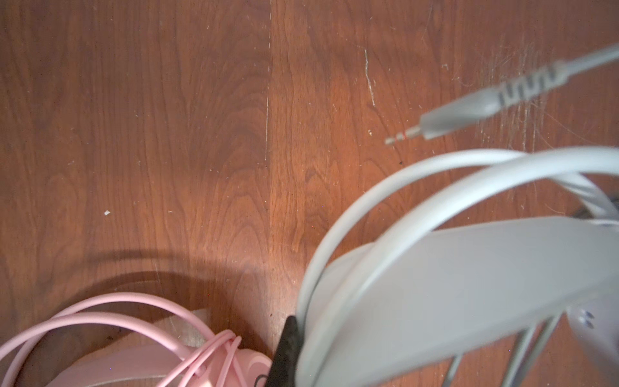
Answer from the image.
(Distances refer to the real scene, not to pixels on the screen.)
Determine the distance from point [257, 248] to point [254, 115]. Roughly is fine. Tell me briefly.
Somewhere around 11 centimetres.
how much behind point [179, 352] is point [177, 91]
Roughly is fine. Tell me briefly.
4 centimetres farther.
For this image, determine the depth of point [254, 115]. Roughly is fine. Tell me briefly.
That's 19 centimetres.
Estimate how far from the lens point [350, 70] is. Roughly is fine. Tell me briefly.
Its depth is about 21 centimetres.
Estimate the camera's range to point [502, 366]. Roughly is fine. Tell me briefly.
Its depth is about 28 centimetres.
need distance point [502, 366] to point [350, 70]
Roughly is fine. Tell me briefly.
Close to 39 centimetres.
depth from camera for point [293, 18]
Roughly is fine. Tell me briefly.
Somewhere near 20 centimetres.
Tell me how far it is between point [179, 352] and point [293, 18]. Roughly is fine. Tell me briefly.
My estimate is 26 centimetres.
